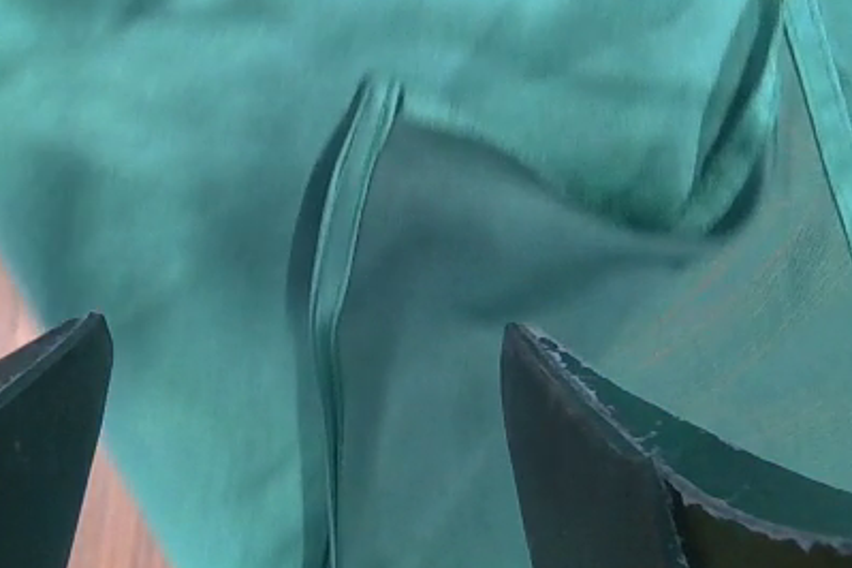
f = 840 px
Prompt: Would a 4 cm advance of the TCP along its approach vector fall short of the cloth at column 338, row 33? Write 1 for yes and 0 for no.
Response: 1

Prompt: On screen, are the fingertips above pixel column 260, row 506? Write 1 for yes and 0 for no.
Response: 1

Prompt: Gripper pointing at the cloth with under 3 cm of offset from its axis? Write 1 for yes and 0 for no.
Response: 1

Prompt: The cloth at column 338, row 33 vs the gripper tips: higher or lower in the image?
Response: higher

